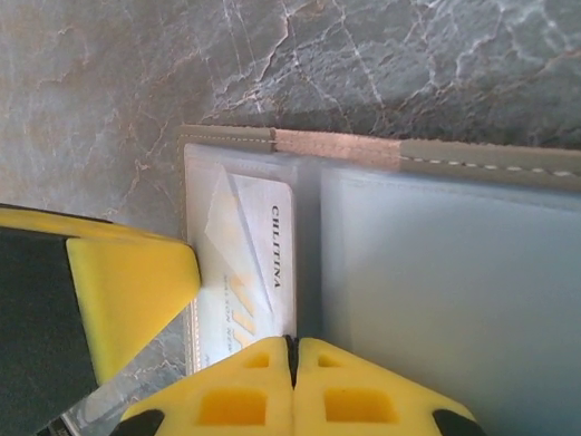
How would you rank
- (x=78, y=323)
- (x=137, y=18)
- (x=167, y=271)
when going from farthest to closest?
(x=137, y=18) > (x=167, y=271) > (x=78, y=323)

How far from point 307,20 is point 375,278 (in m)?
0.062

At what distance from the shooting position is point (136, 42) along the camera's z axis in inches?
6.46

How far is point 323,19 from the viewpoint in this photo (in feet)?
0.315

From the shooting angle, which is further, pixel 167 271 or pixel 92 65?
pixel 92 65

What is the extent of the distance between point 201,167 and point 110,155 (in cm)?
10.1

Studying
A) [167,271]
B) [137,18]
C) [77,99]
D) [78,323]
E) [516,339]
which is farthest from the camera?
[77,99]

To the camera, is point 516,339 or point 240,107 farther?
point 240,107

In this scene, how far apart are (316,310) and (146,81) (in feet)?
0.386

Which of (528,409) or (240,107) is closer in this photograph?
(528,409)

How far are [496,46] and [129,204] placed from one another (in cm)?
16.9

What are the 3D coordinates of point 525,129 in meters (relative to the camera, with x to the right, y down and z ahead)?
(0.039, -0.015, 0.070)

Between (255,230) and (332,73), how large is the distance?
4.0cm

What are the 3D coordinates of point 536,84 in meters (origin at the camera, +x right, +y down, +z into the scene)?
(0.039, -0.021, 0.068)

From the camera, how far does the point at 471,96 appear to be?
0.076 meters

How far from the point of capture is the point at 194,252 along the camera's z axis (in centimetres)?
13.3

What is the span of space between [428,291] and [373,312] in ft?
0.044

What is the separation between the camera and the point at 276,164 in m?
0.095

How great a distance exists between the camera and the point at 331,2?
3.68 inches

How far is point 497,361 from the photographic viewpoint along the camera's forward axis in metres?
0.067

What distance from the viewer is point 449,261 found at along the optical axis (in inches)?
2.70

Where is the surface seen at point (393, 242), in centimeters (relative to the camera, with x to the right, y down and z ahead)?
(1.8, 0.4, 7.6)

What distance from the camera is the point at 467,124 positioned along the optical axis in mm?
77
